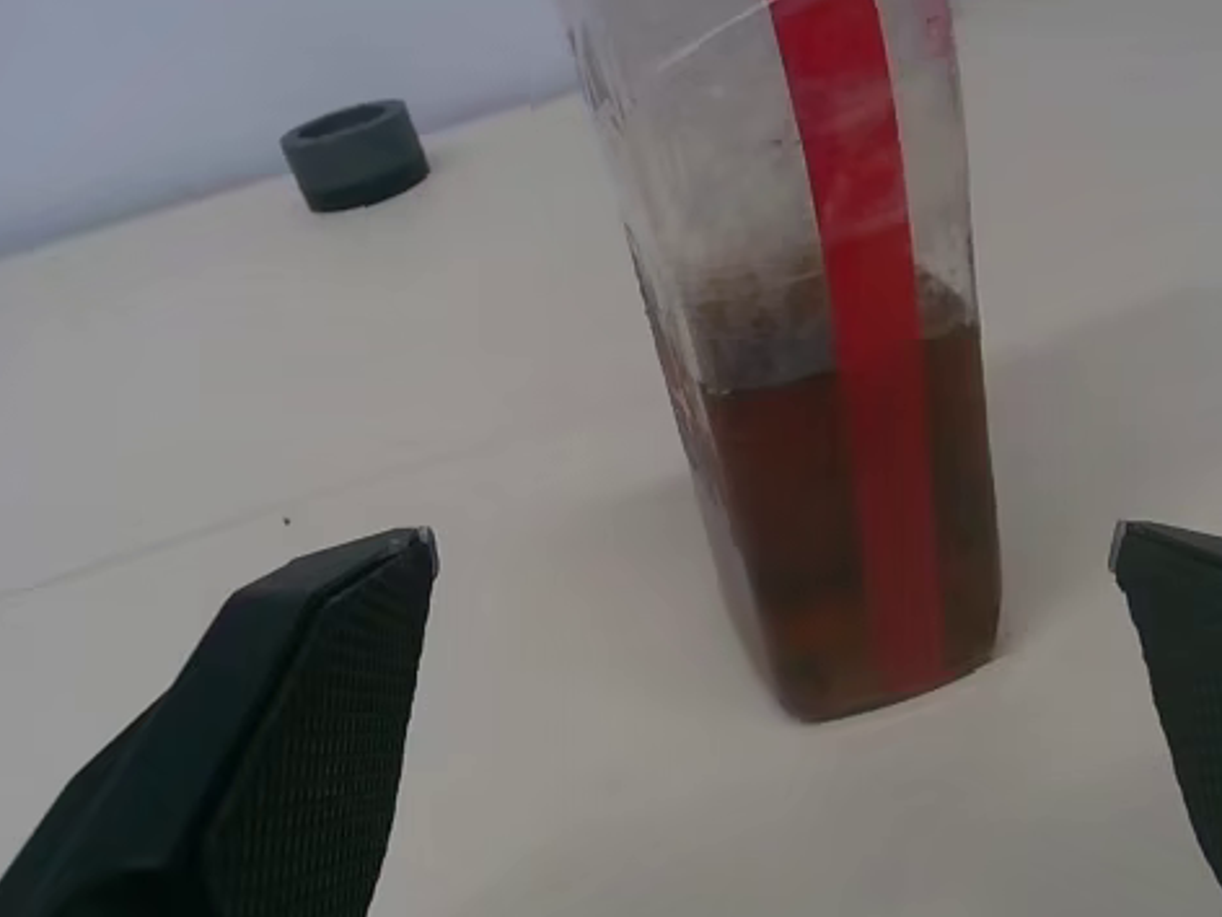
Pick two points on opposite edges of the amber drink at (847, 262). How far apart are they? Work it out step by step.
True size ≈ 4.7 cm
Edge pixels: (640, 285), (972, 249)
Apparent size = √((972 − 640)² + (285 − 249)²) = 334 px
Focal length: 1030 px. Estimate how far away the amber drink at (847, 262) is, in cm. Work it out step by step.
Distance from the camera = focal length × true size / apparent size = 1030 × 4.7 / 334 = 14.5 cm
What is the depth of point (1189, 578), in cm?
9.0
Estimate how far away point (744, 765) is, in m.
0.17
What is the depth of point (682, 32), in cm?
12.0
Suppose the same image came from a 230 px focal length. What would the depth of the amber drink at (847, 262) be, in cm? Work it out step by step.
Distance from the camera = focal length × true size / apparent size = 230 × 4.7 / 334 = 3.2 cm
